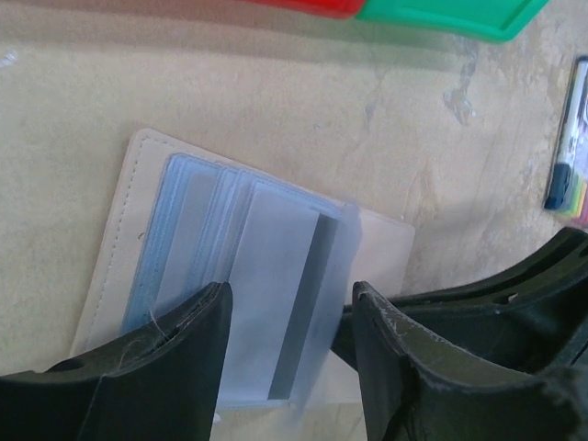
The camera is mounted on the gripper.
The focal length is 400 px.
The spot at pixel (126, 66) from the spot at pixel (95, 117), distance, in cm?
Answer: 2.1 cm
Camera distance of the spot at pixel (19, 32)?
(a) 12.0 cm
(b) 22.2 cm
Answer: a
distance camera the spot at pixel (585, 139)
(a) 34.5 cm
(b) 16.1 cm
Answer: a
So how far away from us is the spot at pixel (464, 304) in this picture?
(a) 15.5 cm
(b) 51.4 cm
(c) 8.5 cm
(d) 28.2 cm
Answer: a
